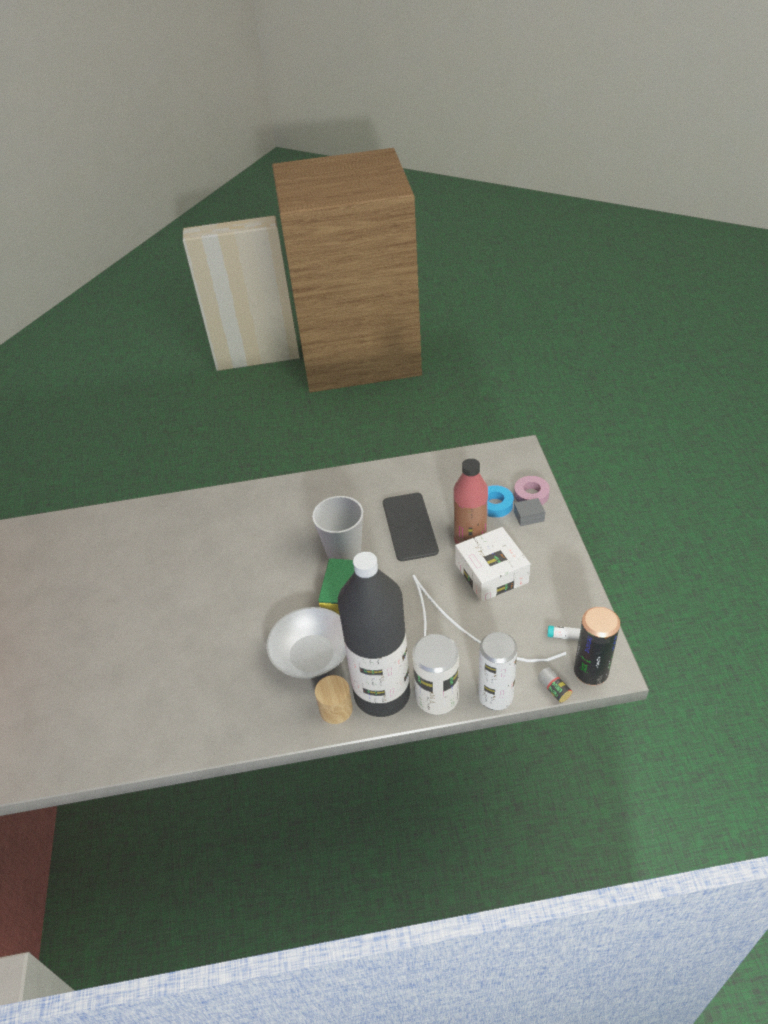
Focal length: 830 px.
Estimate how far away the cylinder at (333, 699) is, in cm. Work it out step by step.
Actual size: about 7.1 cm
Opposite edges: (329, 676), (338, 723)
Size in pixels = sqrt((338 - 329)^2 + (723 - 676)^2) = 48 px
Distance from the camera = focal length * actual size / size in pixels = 830 * 7.1 / 48 = 122.8 cm
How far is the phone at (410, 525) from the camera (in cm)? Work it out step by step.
Actual size: about 7.3 cm
Opposite edges: (390, 531), (429, 521)
Size in pixels = sqrt((429 - 390)^2 + (531 - 521)^2) = 40 px
Distance from the camera = focal length * actual size / size in pixels = 830 * 7.3 / 40 = 151.5 cm
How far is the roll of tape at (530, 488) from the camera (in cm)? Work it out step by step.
Actual size: about 6.0 cm
Opposite edges: (515, 487), (548, 491)
Size in pixels = sqrt((548 - 515)^2 + (491 - 487)^2) = 33 px
Distance from the camera = focal length * actual size / size in pixels = 830 * 6.0 / 33 = 150.9 cm
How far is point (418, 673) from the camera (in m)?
1.190
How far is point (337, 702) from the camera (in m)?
1.219
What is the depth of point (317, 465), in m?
2.745
